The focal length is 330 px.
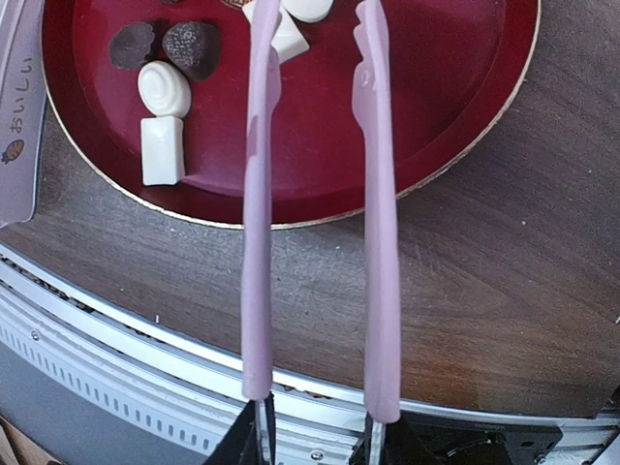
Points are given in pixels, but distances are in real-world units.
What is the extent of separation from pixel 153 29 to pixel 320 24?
91mm

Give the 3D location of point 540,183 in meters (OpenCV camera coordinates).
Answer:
(0.136, -0.028, 0.166)

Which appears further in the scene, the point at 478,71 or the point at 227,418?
the point at 227,418

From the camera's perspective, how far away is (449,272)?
0.602ft

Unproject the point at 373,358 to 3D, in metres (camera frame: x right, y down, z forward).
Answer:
(0.014, 0.030, 0.073)

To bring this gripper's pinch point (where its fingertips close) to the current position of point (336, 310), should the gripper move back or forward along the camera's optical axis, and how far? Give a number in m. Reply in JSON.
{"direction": "forward", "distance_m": 0.102}

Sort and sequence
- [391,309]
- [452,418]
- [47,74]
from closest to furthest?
[391,309]
[47,74]
[452,418]

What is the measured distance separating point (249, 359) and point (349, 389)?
0.16 m

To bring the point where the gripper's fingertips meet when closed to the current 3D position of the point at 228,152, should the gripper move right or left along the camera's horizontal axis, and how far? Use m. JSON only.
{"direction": "left", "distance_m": 0.049}

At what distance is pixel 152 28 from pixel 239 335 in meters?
0.19

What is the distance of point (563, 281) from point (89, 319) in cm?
35.3

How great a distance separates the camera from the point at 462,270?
0.18 m

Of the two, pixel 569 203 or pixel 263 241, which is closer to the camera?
pixel 263 241

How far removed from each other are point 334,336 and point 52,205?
0.23 meters

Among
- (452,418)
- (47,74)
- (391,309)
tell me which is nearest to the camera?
(391,309)

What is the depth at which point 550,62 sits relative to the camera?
0.15 m

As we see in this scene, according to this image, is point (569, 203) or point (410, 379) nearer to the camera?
point (569, 203)

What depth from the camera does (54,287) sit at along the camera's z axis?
0.686ft

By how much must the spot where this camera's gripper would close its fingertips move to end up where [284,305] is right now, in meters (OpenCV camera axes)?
(-0.020, -0.009, 0.104)

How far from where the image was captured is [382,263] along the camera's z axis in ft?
0.24

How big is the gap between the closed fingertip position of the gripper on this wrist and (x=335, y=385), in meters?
0.13

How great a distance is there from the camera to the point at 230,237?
0.19m

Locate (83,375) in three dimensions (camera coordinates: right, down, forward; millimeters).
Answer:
(-209, 132, 227)

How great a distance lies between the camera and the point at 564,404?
20.8 centimetres

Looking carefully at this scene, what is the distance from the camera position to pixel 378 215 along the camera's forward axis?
73 millimetres

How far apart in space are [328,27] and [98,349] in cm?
28.7

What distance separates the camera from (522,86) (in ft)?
0.50
